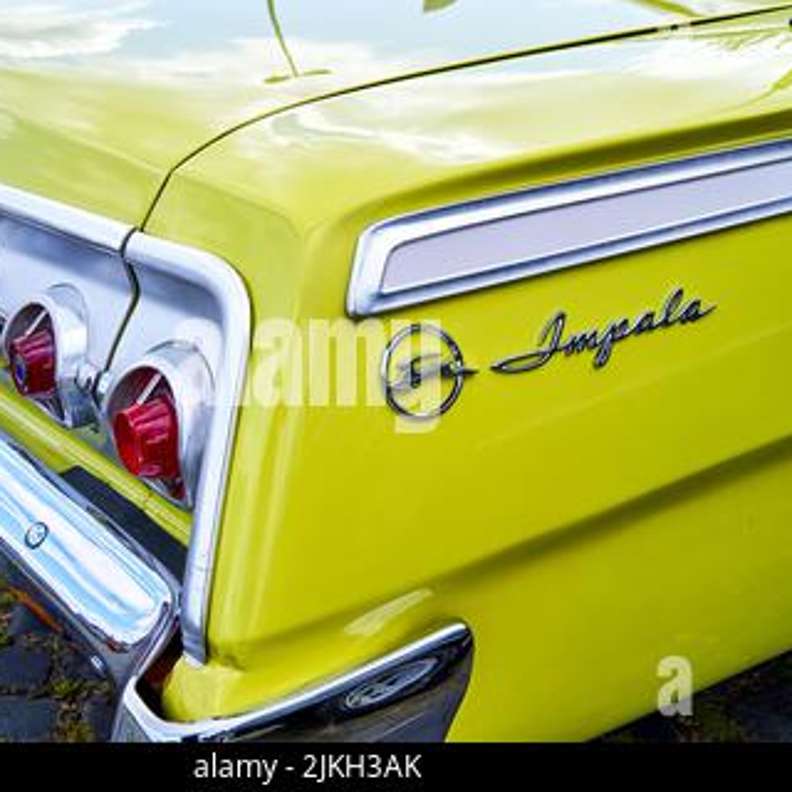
**Question:** closer one? the chrome rear edge trim at column 219, row 417 / point column 3, row 176
**Answer:** Of the chrome rear edge trim at column 219, row 417 and point column 3, row 176, the camera is closer to the chrome rear edge trim at column 219, row 417.

**Question:** closer one? point column 100, row 290 / the impala script badge at column 446, row 372
**Answer:** Of point column 100, row 290 and the impala script badge at column 446, row 372, the camera is closer to the impala script badge at column 446, row 372.

**Question:** Does the chrome tail light housing at column 162, row 419 sit beyond the 0.6 m mark from the camera? Write 1 for yes and 0 for no.
**Answer:** 1

**Question:** Point column 75, row 580: more than 3.9 m from the lens or not? Write 1 for yes and 0 for no.
**Answer:** 0

**Question:** Estimate depth: point column 550, row 550. [m]
**Answer:** The distance from the camera to point column 550, row 550 is 1.54 m.

